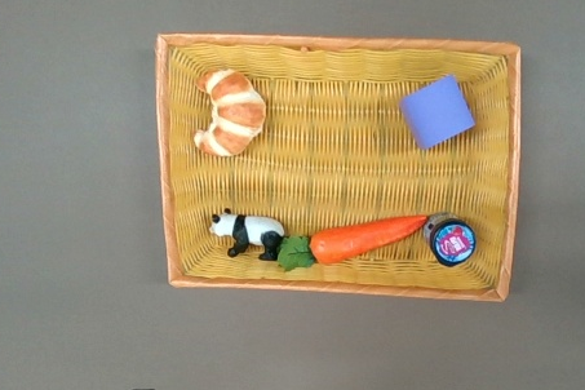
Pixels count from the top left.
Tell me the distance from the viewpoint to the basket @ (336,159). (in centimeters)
About 61.3 cm.
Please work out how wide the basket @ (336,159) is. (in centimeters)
Probably around 28.1 cm.
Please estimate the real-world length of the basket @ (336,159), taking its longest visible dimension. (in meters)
Approximately 0.398 m.
